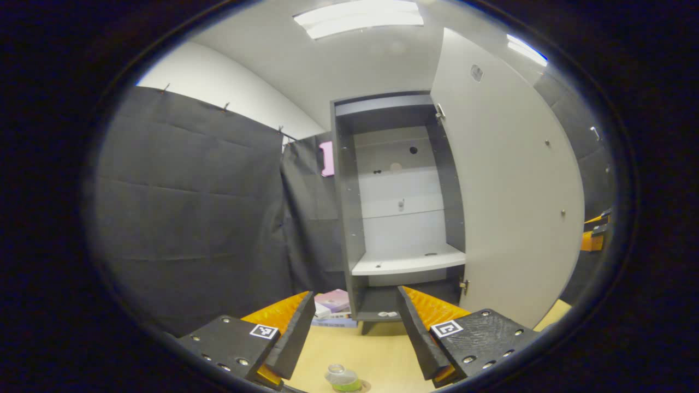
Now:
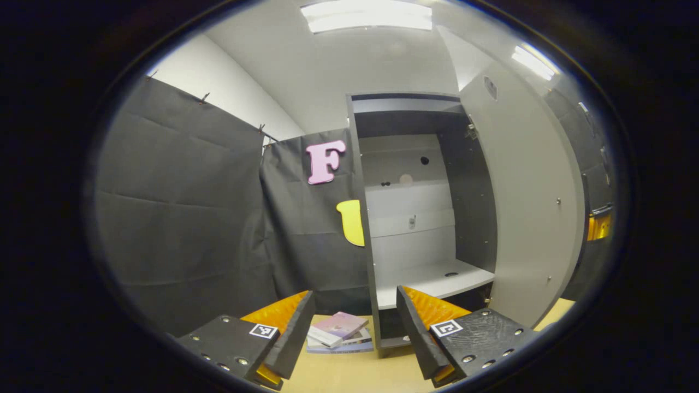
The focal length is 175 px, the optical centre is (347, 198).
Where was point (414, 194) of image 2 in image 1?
[403, 180]
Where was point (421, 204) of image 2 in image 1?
[410, 189]
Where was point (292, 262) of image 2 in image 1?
[306, 245]
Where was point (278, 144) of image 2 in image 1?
[296, 142]
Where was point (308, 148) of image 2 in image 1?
[321, 145]
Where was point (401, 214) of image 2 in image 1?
[391, 198]
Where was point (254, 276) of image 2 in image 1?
[272, 256]
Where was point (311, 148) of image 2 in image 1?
[323, 145]
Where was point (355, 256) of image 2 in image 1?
hidden
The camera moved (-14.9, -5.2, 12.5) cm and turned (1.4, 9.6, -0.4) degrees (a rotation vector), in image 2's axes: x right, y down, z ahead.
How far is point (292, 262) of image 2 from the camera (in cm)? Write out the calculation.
In image 1: (306, 245)
Lens distortion: too large to triangulate
Estimated depth ≈ 99.7 cm
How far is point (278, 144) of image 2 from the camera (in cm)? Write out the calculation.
In image 1: (296, 142)
Lens distortion: too large to triangulate
Estimated depth ≈ 123.9 cm
